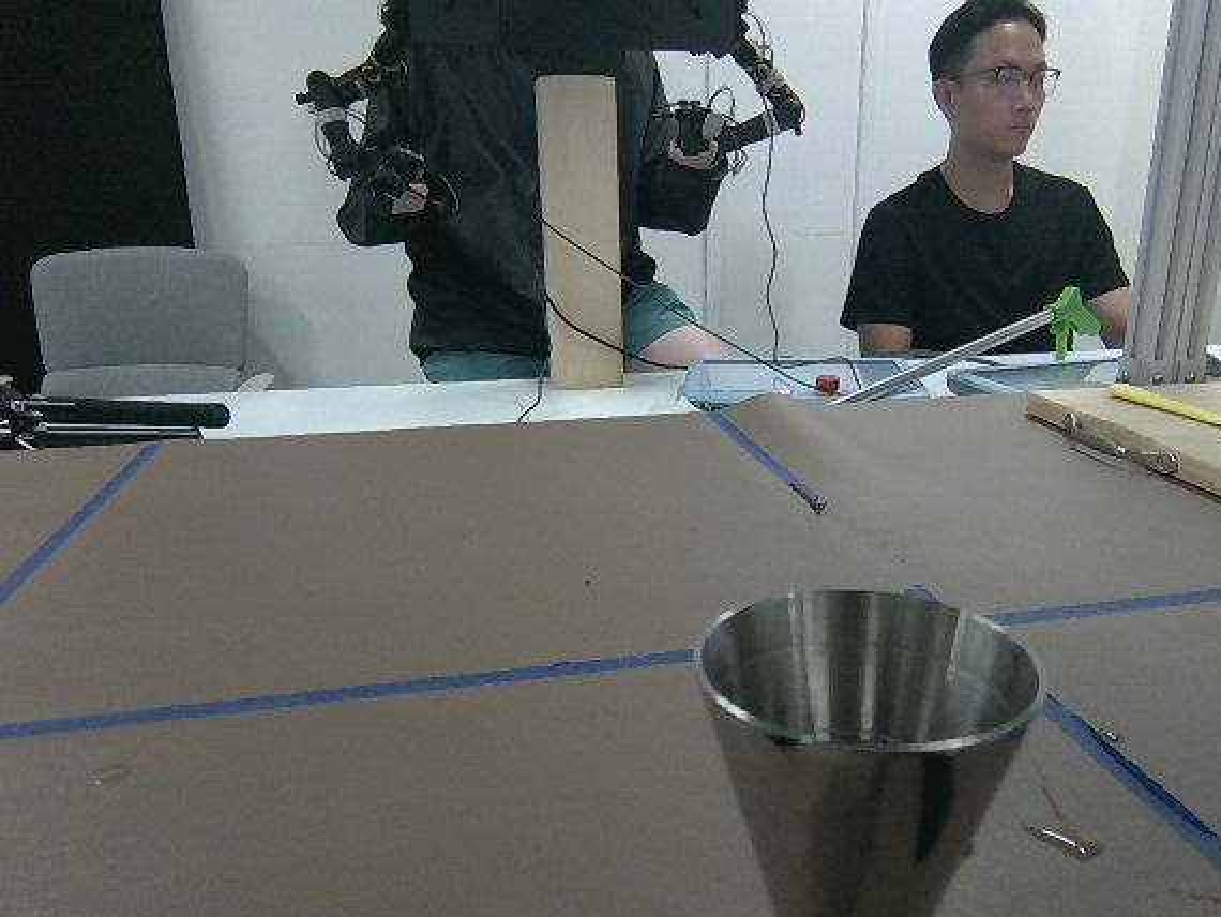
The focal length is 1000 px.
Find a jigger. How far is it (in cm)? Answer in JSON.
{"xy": [868, 712], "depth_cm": 16.3}
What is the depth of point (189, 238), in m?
2.220
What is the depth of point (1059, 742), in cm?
33.6
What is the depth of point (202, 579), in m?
0.469
